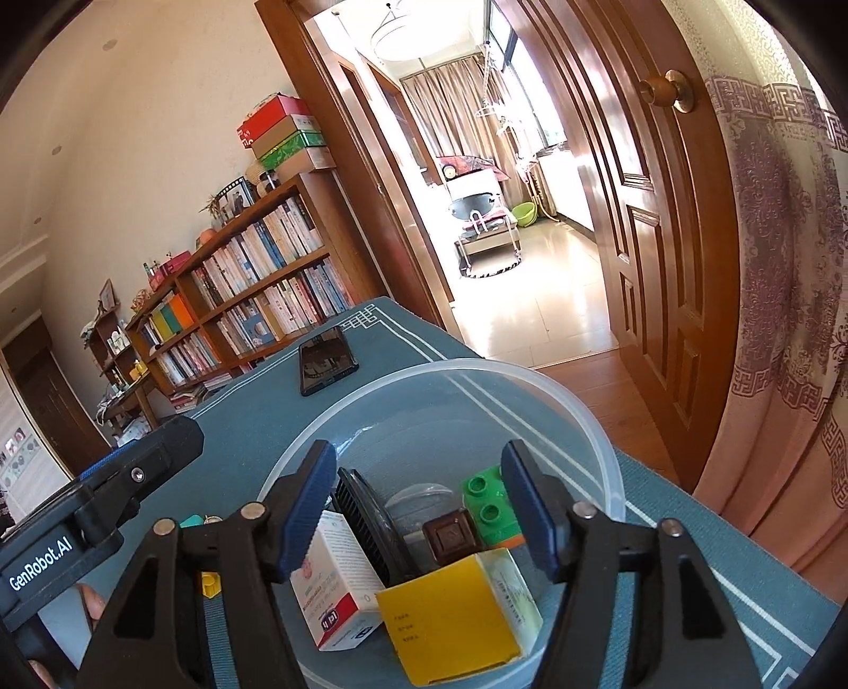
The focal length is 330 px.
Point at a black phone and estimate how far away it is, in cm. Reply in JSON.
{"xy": [328, 360], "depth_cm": 41.6}
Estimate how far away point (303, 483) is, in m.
0.086
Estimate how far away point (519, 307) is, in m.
2.074
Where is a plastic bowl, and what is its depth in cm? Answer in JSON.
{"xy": [440, 422], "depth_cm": 24.0}
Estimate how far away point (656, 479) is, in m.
0.142
